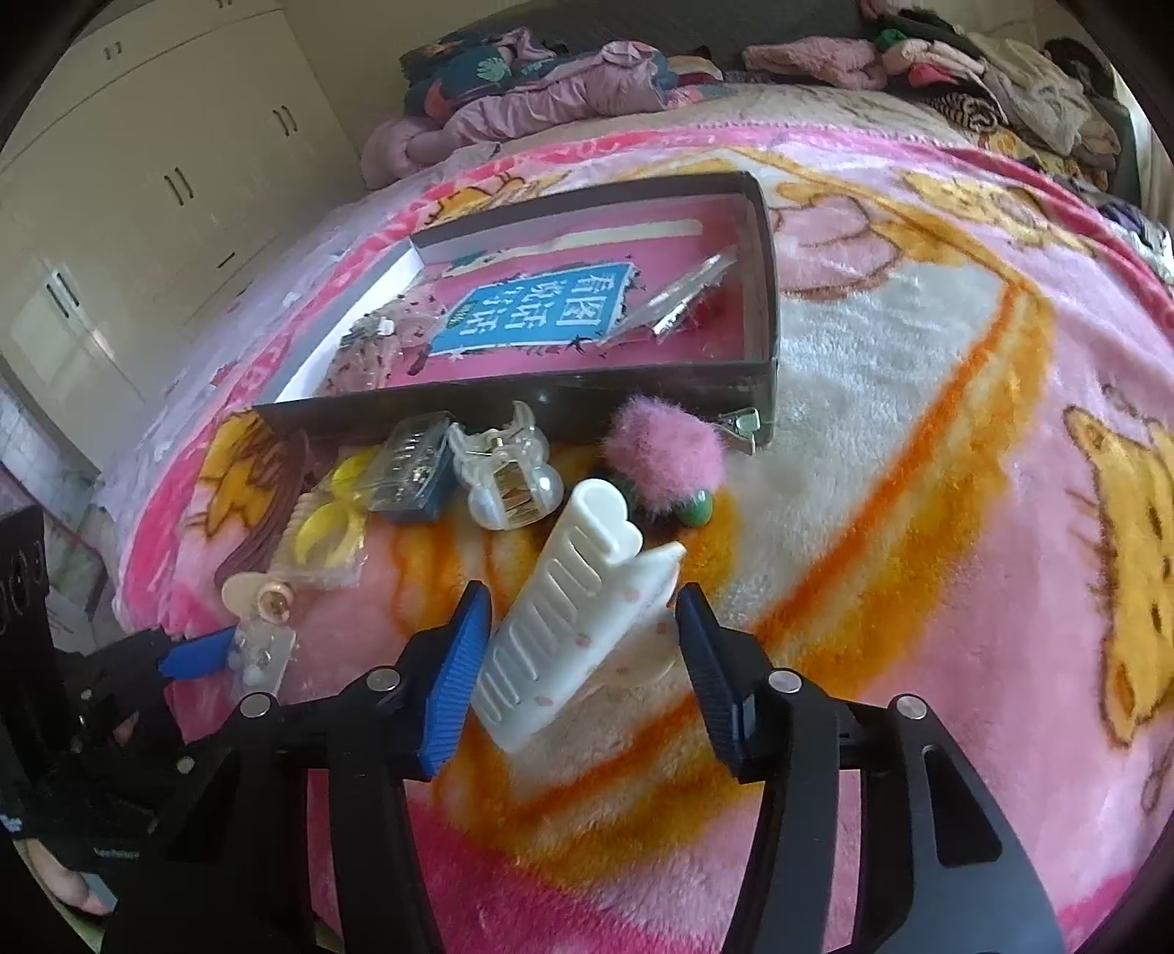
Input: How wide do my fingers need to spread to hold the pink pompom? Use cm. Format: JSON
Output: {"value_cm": 3.6}
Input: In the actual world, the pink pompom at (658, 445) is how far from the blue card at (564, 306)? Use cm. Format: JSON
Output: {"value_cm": 14.5}
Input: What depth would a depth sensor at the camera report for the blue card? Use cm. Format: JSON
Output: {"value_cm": 24.3}
